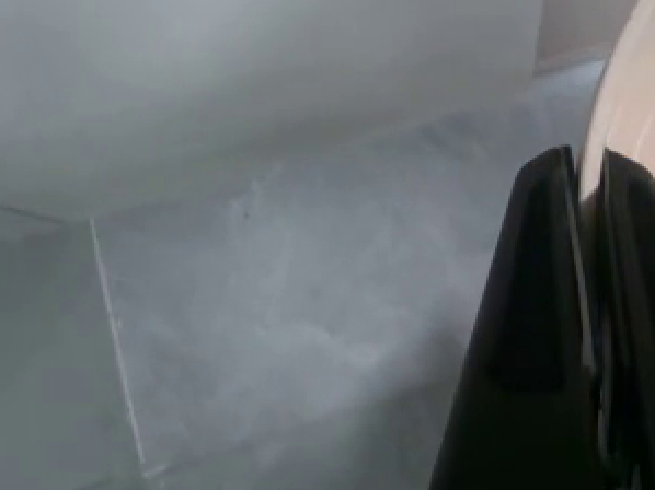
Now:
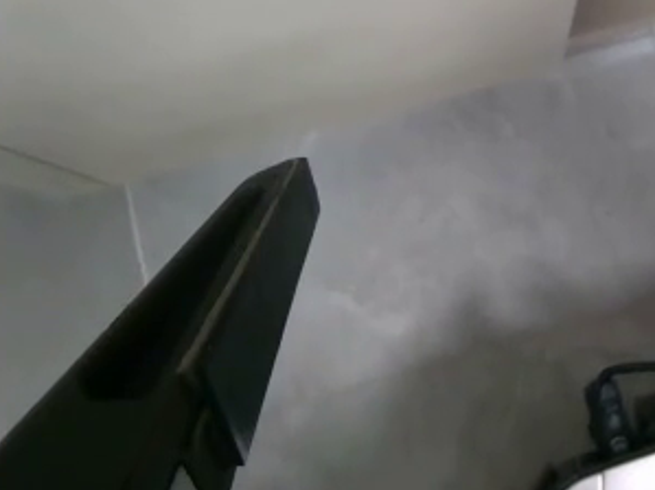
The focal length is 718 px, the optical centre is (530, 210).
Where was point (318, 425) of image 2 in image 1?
[291, 461]
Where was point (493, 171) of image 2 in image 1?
[465, 196]
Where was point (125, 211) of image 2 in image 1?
[88, 247]
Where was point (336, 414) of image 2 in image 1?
[309, 449]
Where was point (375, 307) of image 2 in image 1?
[347, 338]
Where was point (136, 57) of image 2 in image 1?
[79, 103]
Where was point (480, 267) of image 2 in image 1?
[454, 294]
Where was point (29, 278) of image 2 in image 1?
out of view
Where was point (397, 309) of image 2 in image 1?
[370, 339]
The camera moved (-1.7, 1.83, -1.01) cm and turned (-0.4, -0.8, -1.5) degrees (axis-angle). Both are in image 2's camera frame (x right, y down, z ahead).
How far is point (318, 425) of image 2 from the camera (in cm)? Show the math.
Same point in image 1: (291, 461)
Lens distortion: small
With the camera's turn undone = (291, 461) rotated by (0.4, 0.8, 1.5) degrees = (296, 448)
Shift in y = 448 - 425 = 23 px
Pixels from centre = 448 - 210 = 238 px
Depth = (focal length * move down - pixels from centre * move ahead) / shift = (718 * 1.83 - 238 * (-1.01)) / 23 = (1313.94 - (-240.38)) / 23 = 1554.32 / 23 = 67.6 cm
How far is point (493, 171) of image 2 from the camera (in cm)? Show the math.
Same point in image 1: (465, 196)
Lens distortion: small
With the camera's turn undone = (465, 196) rotated by (0.4, 0.8, 1.5) degrees = (476, 189)
Shift in y = 189 - 171 = 18 px
Pixels from centre = 189 - 210 = -21 px
Depth = (focal length * move down - pixels from centre * move ahead) / shift = (718 * 1.83 - (-21) * (-1.01)) / 18 = (1313.94 - 21.21) / 18 = 1292.73 / 18 = 71.8 cm
